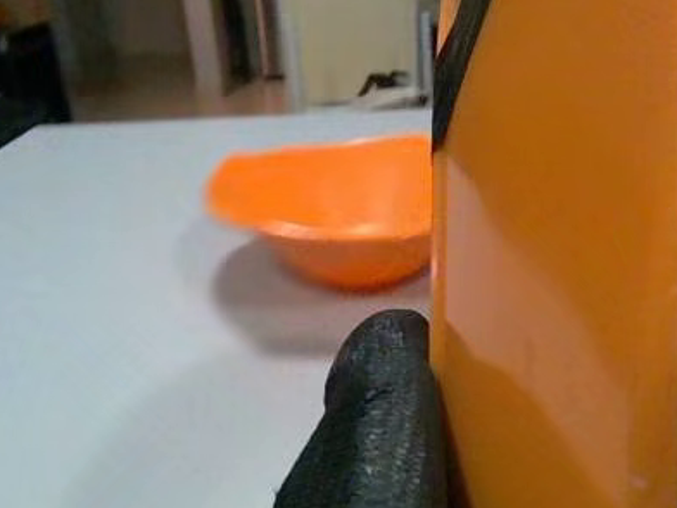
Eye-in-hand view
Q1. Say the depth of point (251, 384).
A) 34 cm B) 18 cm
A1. A) 34 cm

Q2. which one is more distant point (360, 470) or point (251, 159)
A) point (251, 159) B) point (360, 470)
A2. A) point (251, 159)

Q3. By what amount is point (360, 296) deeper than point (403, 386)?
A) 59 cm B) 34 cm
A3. B) 34 cm

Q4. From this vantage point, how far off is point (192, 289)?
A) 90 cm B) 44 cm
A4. B) 44 cm

